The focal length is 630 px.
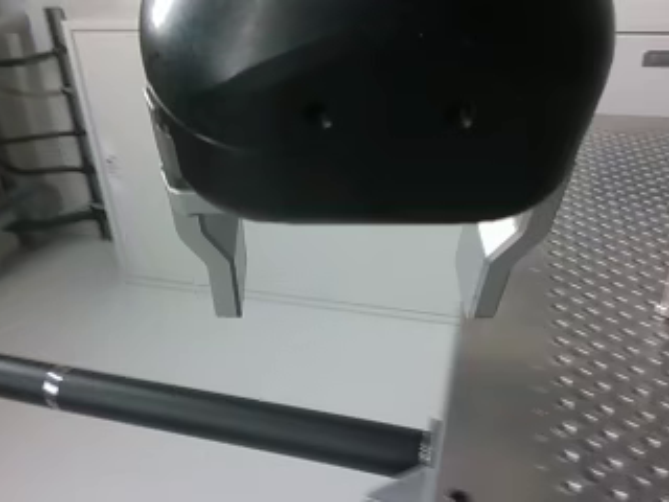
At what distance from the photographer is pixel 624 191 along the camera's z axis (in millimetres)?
614

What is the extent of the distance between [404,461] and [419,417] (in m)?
0.964

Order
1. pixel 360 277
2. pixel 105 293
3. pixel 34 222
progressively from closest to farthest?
pixel 360 277, pixel 105 293, pixel 34 222

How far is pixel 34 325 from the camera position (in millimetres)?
1632

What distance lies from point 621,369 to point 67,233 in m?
1.974

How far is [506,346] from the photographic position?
0.402 m

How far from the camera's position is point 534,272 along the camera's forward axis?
481 mm

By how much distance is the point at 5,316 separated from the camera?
5.479ft

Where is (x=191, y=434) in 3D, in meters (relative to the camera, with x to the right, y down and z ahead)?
(-0.092, 0.117, 0.400)

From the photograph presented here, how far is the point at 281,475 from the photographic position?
1.183 metres

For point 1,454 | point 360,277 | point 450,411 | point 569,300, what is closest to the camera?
point 450,411

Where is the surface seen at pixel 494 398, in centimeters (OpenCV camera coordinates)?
(9.0, 8.3, 35.9)

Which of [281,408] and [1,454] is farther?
[1,454]

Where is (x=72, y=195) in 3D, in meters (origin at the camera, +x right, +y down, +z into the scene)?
(-0.831, -0.176, 1.991)

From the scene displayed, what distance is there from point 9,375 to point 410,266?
118.3 centimetres

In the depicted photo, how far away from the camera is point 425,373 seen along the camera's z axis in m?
1.412

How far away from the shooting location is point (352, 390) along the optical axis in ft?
4.474

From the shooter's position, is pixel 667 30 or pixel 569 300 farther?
pixel 667 30

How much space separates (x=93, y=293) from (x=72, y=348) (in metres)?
0.255

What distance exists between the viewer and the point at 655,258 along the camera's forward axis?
49.7cm

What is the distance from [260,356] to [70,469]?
0.468 metres

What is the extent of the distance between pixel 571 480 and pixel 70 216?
6.361 feet

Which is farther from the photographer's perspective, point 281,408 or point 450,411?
point 281,408
